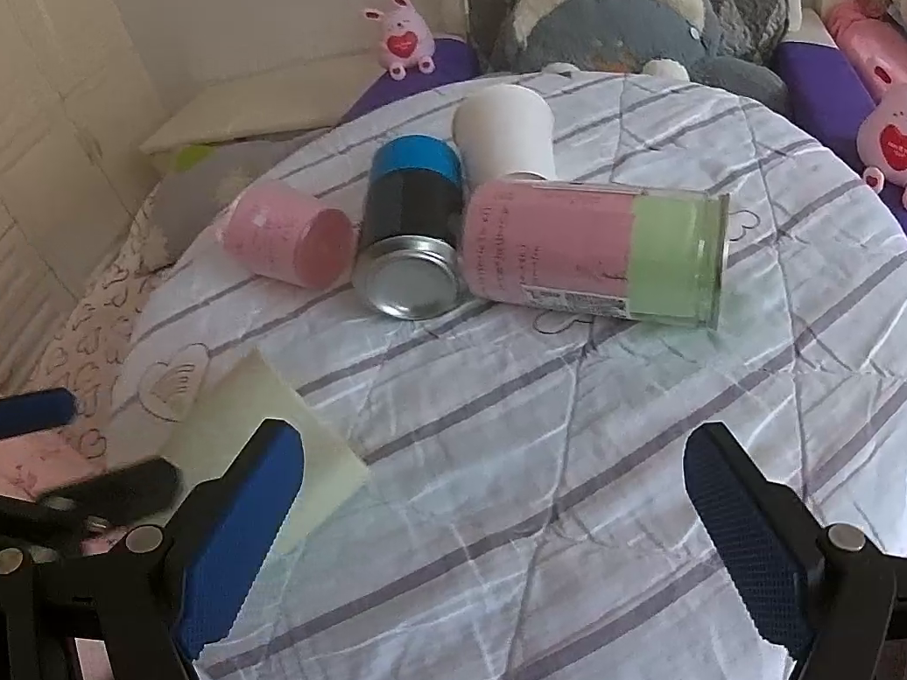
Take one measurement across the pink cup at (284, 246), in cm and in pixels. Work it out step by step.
Real span ≈ 5.9 cm
Edges: (271, 280), (306, 193)
Span in the image = √((306 - 271)² + (280 - 193)²) = 94 px
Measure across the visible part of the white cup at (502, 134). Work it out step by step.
Real span ≈ 6.6 cm
Edges: (454, 142), (553, 126)
Span in the image = √((553 - 454)² + (142 - 126)²) = 100 px
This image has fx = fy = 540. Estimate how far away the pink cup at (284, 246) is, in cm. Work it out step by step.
Distance = focal length · real span / span in the image = 540 · 5.9 / 94 = 33.9 cm
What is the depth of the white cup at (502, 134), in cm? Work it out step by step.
Distance = focal length · real span / span in the image = 540 · 6.6 / 100 = 35.6 cm
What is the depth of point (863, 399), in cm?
20.7
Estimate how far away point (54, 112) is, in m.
1.331
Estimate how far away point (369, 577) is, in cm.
20.3
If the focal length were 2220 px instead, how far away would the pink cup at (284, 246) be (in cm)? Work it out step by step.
Distance = focal length · real span / span in the image = 2220 · 5.9 / 94 = 139.3 cm
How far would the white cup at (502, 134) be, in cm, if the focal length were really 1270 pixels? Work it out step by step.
Distance = focal length · real span / span in the image = 1270 · 6.6 / 100 = 83.8 cm
